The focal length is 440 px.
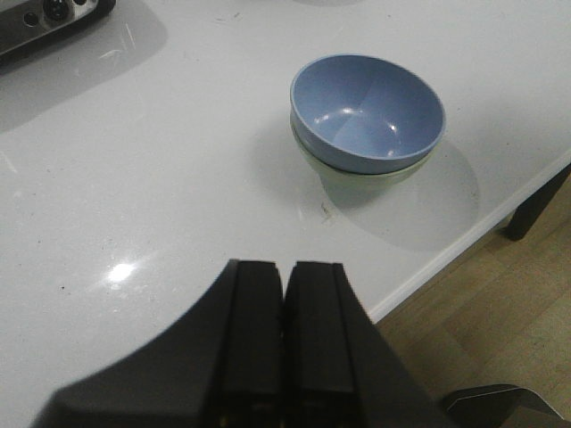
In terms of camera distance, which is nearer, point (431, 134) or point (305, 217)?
point (431, 134)

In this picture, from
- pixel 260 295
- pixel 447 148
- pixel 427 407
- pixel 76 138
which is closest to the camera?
pixel 427 407

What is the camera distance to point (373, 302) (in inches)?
13.88

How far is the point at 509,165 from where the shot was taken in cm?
41.7

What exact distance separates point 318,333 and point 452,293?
1176 millimetres

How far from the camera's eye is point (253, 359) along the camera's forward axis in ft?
0.257

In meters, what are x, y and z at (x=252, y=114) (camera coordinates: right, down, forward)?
(-0.037, -0.085, 0.470)

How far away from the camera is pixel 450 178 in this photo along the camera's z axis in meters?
0.413

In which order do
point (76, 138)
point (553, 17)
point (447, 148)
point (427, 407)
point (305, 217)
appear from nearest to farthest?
1. point (427, 407)
2. point (305, 217)
3. point (447, 148)
4. point (76, 138)
5. point (553, 17)

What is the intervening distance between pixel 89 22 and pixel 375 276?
459 millimetres

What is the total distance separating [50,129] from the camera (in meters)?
0.472

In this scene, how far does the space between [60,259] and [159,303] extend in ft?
0.340

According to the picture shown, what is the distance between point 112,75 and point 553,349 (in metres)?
1.137

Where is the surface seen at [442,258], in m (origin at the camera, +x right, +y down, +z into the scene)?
(0.132, 0.054, 0.370)

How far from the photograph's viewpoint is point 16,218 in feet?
1.355

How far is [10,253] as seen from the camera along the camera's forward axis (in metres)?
0.394

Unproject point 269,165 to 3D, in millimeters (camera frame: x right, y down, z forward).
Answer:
(-16, -28, 432)

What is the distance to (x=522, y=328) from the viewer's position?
109.7 cm

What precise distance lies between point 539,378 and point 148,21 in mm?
1114

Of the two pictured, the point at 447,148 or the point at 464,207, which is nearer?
the point at 464,207

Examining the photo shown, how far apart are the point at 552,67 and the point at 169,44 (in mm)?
442

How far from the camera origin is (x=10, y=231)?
0.406 meters
